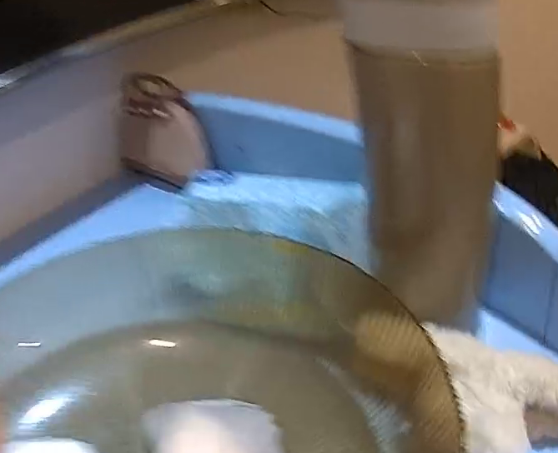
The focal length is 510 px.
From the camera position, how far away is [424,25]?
188 millimetres

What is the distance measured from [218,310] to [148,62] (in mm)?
327

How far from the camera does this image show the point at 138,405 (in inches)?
10.52

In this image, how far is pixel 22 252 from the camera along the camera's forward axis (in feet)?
1.434

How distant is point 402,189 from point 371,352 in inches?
3.21

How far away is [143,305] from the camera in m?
0.308

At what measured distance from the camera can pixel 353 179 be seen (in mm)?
363

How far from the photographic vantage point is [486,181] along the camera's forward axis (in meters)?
0.232

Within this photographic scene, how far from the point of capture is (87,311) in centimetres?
29.2

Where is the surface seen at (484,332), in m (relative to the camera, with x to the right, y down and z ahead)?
(0.130, 0.056, 0.298)

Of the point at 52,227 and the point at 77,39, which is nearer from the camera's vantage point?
the point at 77,39

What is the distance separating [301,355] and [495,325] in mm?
129

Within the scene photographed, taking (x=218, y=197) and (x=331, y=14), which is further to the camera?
(x=331, y=14)

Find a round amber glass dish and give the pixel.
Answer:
[301, 311]

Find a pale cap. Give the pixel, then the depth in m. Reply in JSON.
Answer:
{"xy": [420, 17], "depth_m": 0.186}

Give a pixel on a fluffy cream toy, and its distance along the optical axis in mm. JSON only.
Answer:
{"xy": [525, 394], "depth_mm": 216}

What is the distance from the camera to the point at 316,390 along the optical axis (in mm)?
268

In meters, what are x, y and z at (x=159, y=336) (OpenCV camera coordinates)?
(-0.073, 0.067, 0.305)

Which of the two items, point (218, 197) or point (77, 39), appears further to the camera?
point (77, 39)

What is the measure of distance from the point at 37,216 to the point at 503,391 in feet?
1.482
